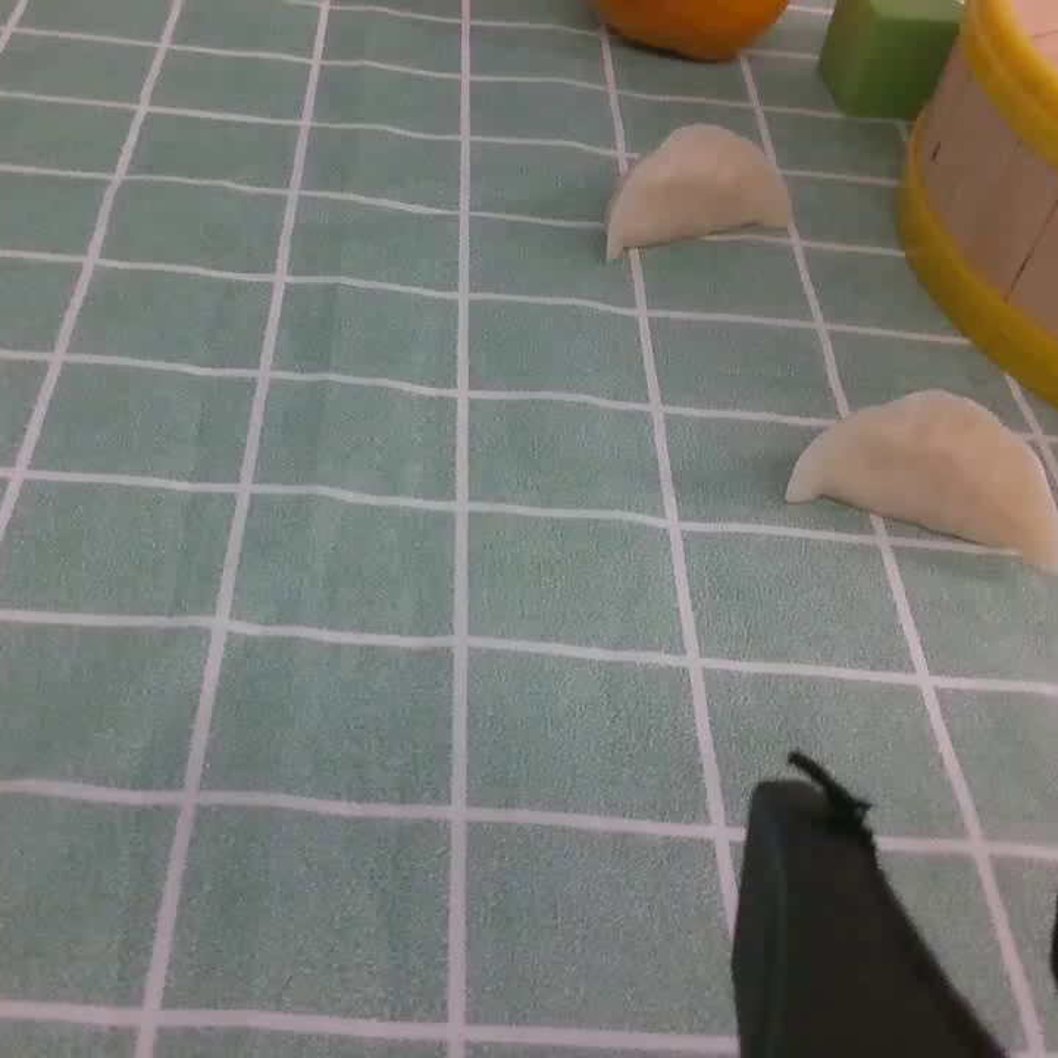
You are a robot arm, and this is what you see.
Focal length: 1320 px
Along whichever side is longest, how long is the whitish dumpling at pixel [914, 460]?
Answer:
At full length, the whitish dumpling at pixel [914, 460] measures close to 2.0 inches.
